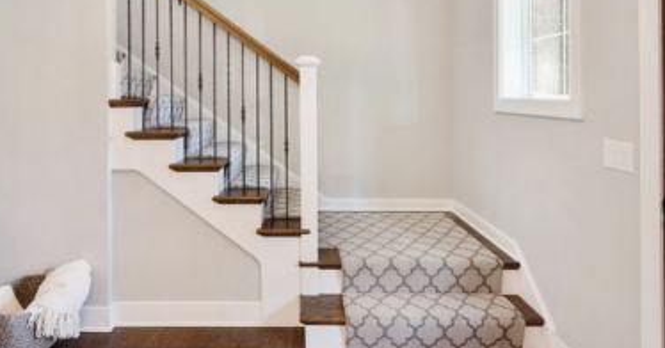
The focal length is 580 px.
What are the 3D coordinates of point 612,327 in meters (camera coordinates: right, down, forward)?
(1.09, 0.60, 2.37)

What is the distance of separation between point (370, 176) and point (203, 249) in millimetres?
1891

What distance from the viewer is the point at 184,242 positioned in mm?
3260

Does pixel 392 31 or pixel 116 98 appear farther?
pixel 392 31

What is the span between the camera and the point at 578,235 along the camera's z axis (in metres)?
2.64

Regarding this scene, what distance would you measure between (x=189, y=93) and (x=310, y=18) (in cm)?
114

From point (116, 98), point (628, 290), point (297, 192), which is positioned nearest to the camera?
point (628, 290)

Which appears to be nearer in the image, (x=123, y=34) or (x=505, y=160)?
(x=505, y=160)

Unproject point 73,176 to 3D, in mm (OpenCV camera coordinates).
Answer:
(-1443, 15, 3139)

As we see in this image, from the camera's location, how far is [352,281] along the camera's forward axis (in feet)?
10.8

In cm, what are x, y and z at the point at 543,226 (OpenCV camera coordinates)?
(106, 26, 302)

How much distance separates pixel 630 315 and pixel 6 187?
309cm

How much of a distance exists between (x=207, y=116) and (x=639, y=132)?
3.28 meters

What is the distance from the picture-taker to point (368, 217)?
453cm

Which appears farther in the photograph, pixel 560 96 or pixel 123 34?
pixel 123 34

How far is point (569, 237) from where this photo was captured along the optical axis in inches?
107

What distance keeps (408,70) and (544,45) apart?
1398 millimetres

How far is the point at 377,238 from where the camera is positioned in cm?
381

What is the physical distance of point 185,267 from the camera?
3.27m

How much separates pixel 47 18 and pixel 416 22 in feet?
9.07

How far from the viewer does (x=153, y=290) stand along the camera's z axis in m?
3.27

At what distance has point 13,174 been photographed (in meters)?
3.13

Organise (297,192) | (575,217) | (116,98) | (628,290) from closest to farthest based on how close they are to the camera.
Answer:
(628,290) → (575,217) → (116,98) → (297,192)
